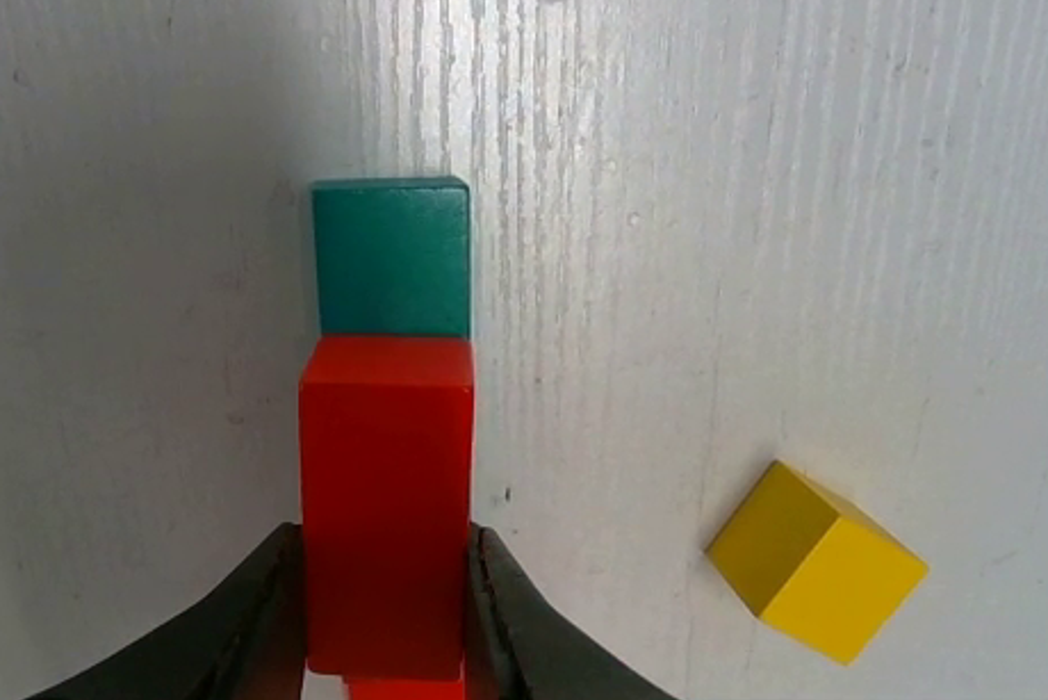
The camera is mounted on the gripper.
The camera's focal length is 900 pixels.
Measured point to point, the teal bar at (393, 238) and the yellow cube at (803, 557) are 94 mm apart.
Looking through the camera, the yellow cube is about 164 mm away.
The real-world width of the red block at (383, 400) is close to 24 mm.
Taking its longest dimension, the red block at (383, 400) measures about 54 mm.
